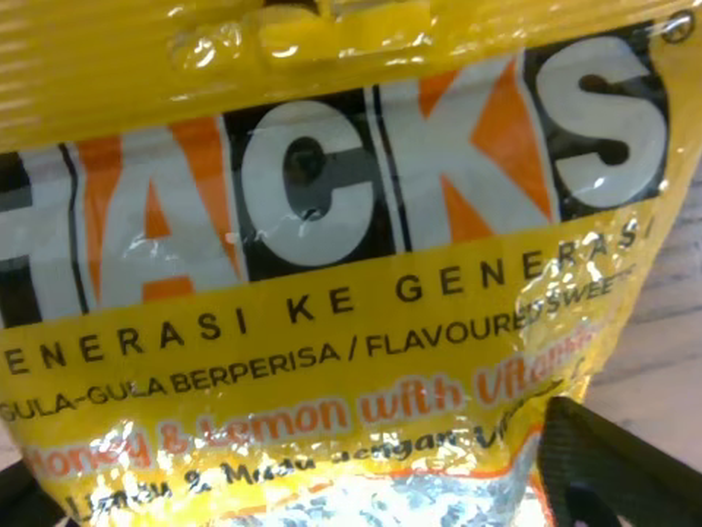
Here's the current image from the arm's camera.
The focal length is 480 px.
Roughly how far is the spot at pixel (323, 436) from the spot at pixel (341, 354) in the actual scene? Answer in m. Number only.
0.013

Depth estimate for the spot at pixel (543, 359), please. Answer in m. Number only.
0.067

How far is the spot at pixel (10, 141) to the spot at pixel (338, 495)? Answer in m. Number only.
0.069

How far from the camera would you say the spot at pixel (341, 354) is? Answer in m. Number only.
0.061

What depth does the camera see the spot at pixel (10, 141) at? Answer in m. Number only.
0.063

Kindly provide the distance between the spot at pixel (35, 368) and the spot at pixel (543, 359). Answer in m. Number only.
0.067

